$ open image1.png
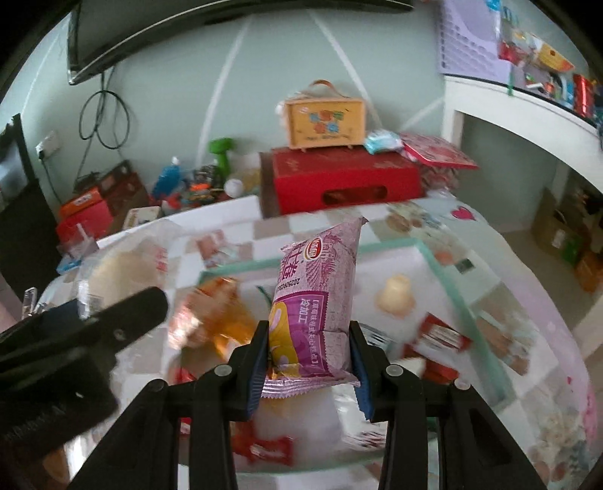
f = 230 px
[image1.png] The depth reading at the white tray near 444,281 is 23.7cm.
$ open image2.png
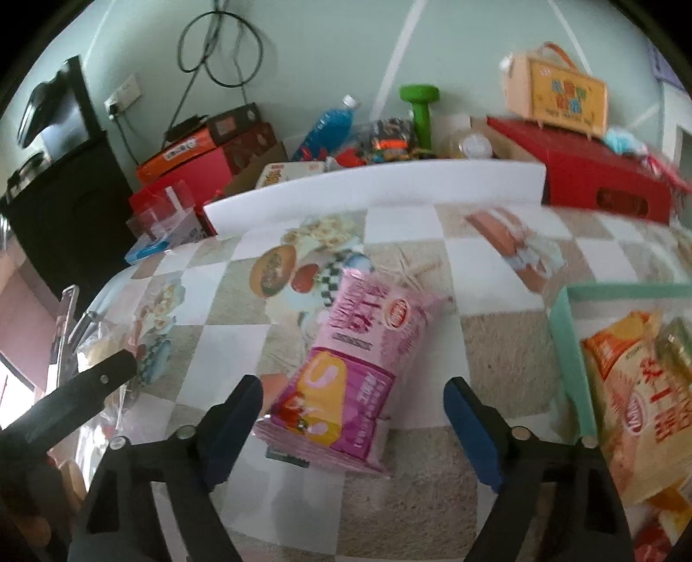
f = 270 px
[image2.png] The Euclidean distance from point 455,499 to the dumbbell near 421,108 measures 53.5cm.
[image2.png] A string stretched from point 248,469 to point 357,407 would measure 7.5cm.
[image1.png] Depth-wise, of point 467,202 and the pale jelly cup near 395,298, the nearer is the pale jelly cup near 395,298.
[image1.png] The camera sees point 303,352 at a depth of 9.2cm.
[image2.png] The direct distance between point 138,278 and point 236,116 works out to 35.3cm.
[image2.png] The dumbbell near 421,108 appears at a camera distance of 37.5cm.
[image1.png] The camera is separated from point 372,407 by 6.3cm.
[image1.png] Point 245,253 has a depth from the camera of 33.7cm.
